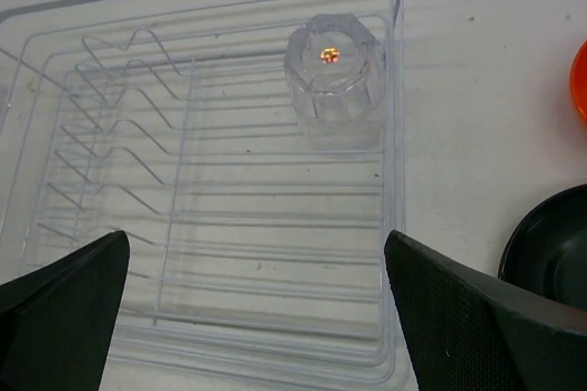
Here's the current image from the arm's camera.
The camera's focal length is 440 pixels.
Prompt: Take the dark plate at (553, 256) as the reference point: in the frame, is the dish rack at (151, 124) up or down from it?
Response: up

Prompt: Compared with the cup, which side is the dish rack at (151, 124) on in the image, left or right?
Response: left

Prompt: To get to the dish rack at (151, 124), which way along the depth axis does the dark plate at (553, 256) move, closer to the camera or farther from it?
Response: farther

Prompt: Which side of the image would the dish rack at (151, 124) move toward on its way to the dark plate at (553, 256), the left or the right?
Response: right

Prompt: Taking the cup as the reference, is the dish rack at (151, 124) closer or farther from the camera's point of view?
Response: farther

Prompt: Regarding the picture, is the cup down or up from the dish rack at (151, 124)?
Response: up

